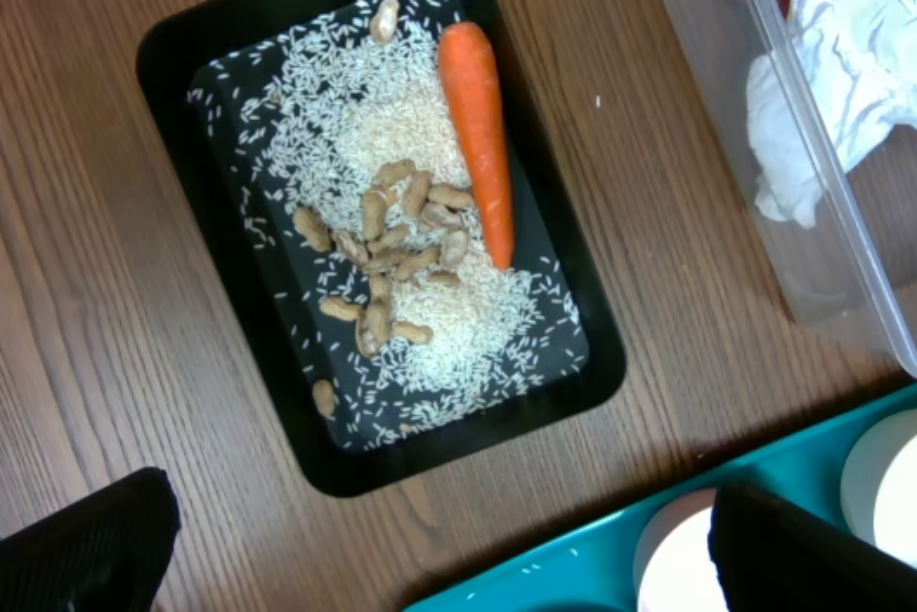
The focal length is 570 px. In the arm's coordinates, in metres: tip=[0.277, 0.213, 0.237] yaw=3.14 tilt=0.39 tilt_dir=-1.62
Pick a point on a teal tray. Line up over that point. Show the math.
Teal tray: at (569, 576)
Spot straight below the gripper: (436, 332)
Offset right in the picture ≈ 0.083 m
Offset up in the picture ≈ -0.153 m
Picture right, in the arm's axes = (cos(yaw), sin(yaw)) = (cos(3.14), sin(3.14)) = (-1.000, 0.002)
Picture up, in the arm's axes = (-sin(yaw), cos(yaw)) = (-0.002, -1.000)
Move = offset right · picture right + offset up · picture up = 0.083 · (-1.000, 0.002) + (-0.153) · (-0.002, -1.000) = (-0.083, 0.153) m
Target = tip + move = (0.277, 0.213) + (-0.083, 0.153) = (0.194, 0.366) m
Length of the move = √((-0.083)² + 0.153²) = 0.174 m
Lined up before moving (within 0.02 m)? 0.174 ≥ 0.02, so no
